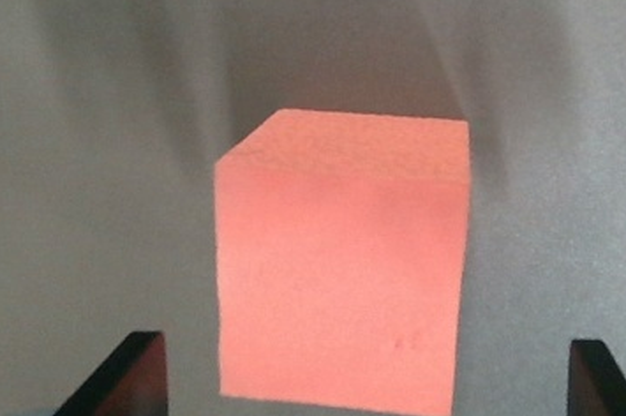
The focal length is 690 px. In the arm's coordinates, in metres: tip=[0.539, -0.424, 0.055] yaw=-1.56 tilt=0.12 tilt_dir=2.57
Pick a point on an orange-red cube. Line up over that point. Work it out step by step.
Orange-red cube: at (344, 265)
Spot straight below the gripper: (369, 366)
Offset right in the image ≈ -0.005 m
Offset up in the image ≈ 0.027 m
Image right, in the arm's axes = (cos(yaw), sin(yaw)) = (cos(-1.56), sin(-1.56)) = (0.011, -1.000)
Image up, in the arm's axes = (-sin(yaw), cos(yaw)) = (1.000, 0.011)
Move = offset right × image right + offset up × image up = -0.005 × (0.011, -1.000) + 0.027 × (1.000, 0.011) = (0.027, 0.005) m
Goal = tip + move = (0.539, -0.424) + (0.027, 0.005) = (0.566, -0.419) m
Length of the move = √(0.027² + 0.005²) = 0.027 m
Lined up to begin with (within 0.02 m)? 0.027 ≥ 0.02, so no
